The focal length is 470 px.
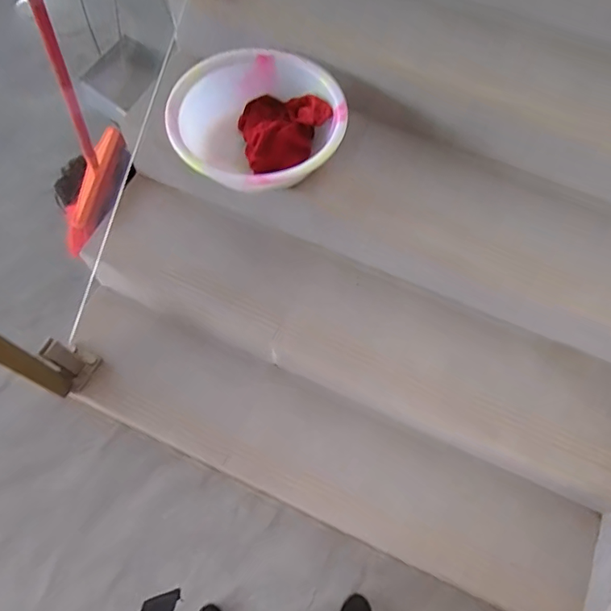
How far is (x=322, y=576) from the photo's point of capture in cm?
109.7

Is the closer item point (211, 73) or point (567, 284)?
point (211, 73)

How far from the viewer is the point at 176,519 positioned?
3.749 feet

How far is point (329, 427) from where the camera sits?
1106mm

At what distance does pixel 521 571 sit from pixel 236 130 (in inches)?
43.93

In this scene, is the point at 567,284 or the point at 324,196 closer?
the point at 324,196

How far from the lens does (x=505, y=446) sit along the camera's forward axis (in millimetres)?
1052

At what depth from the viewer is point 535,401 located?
1053 millimetres

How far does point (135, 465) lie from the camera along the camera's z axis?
1.220 meters

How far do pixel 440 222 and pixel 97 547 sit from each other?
3.690 ft

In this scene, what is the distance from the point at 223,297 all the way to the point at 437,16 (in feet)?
2.640

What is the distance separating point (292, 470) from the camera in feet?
3.584

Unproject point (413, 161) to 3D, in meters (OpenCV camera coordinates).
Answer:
(0.252, -0.337, 1.102)

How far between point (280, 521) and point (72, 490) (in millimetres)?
506

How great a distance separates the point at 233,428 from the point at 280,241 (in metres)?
0.441

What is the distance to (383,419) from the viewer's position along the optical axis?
3.658 ft

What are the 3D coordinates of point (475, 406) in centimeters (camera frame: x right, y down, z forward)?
(39.6, 23.5, 109.2)

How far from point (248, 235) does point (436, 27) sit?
24.86 inches

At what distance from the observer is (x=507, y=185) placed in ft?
3.741

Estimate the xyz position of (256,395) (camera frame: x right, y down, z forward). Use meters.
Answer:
(-0.113, 0.208, 1.088)

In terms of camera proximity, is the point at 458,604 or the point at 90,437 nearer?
the point at 458,604
